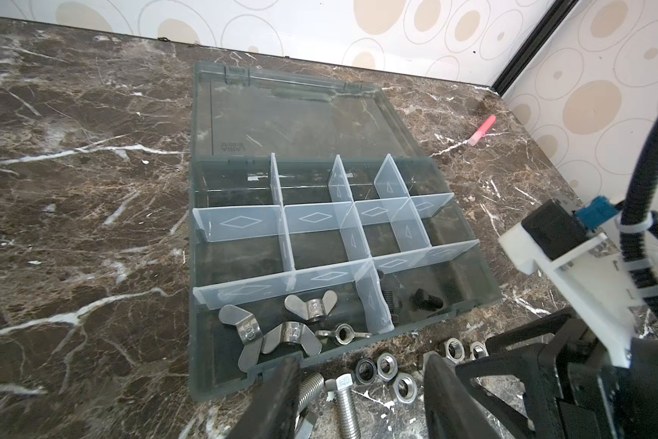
Should a centred tool travel away from or towards the left side of the frame to grab the organizer box at pixel (x=486, y=282)?
away from
Zoomed in at the bottom of this image and scrolling up, which of the silver screws at pixel (x=346, y=408) or the cells comes into view first?
the silver screws
If a waterline drawn on the image rose steadily from its bottom edge, which of the silver screws at pixel (x=346, y=408) or the cells would it reach last?
the cells
